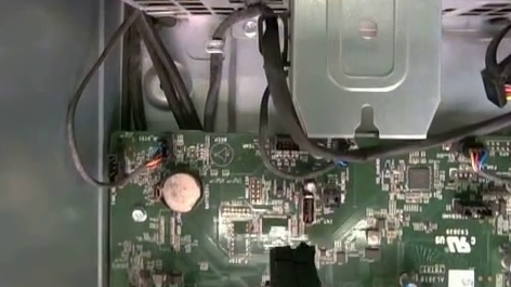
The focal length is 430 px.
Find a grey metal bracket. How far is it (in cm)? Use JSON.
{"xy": [368, 15], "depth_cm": 14.1}
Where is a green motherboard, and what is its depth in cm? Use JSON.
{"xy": [394, 225], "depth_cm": 22.2}
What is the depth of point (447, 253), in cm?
22.0
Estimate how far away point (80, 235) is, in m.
0.202
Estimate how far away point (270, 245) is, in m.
0.224
